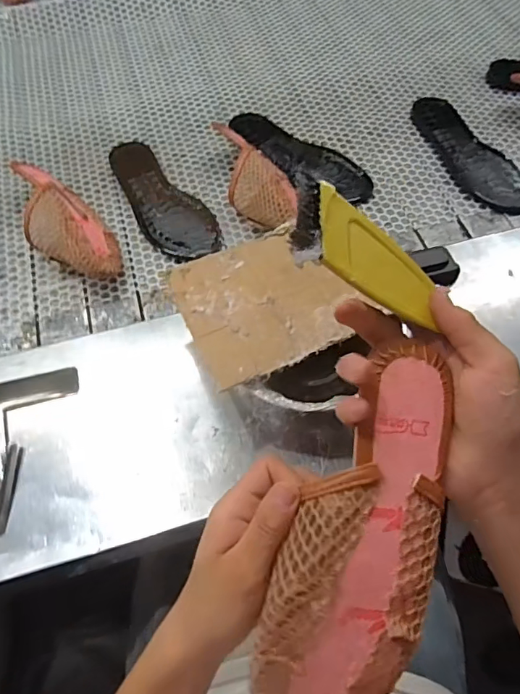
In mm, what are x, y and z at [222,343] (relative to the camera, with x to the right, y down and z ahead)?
(-36, -4, 455)

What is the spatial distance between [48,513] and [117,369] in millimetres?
164

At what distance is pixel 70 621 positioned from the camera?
100.7 centimetres

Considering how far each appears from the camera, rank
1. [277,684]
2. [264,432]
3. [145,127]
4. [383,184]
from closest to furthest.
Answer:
1. [277,684]
2. [264,432]
3. [383,184]
4. [145,127]

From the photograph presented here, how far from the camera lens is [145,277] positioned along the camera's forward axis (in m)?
0.626

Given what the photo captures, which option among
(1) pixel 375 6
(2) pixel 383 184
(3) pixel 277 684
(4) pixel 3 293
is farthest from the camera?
(1) pixel 375 6

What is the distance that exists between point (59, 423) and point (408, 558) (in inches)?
15.08

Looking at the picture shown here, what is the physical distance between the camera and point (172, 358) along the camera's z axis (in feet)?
1.788

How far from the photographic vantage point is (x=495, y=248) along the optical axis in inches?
23.60

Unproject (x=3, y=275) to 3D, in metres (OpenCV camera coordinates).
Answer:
(-0.342, -0.095, 0.629)

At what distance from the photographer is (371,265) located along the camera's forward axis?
11.37 inches

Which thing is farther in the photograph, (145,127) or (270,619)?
(145,127)

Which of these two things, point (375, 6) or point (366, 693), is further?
point (375, 6)

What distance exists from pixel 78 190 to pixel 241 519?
58.7 centimetres

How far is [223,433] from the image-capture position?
50.2 centimetres

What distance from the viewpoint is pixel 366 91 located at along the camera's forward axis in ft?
2.603

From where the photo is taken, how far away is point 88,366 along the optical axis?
0.538 m

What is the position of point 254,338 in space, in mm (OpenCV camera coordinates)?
(-5, -8, 460)

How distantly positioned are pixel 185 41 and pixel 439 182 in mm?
538

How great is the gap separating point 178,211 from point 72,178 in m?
0.186

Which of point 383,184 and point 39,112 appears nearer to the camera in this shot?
point 383,184

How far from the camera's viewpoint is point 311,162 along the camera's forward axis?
0.696m

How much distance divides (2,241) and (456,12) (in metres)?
0.886
